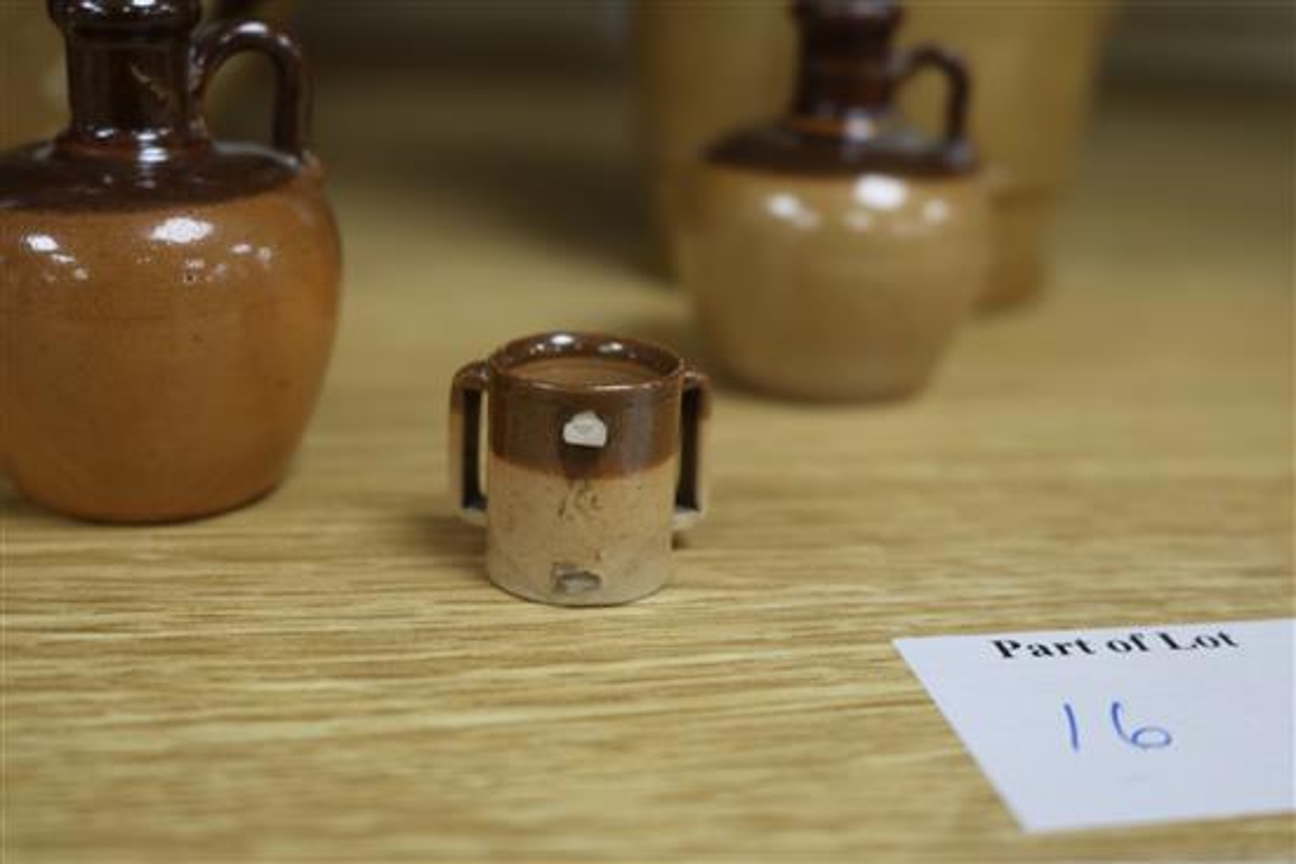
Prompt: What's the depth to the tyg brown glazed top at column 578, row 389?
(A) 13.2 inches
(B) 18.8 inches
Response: A

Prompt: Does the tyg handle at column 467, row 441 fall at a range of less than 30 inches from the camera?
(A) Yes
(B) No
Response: A

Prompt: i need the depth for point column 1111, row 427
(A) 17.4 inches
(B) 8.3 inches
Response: A

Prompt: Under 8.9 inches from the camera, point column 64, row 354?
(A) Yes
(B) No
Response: B

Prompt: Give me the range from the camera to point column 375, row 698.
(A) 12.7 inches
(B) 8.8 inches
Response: A

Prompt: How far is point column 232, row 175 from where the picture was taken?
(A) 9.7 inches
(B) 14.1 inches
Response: B

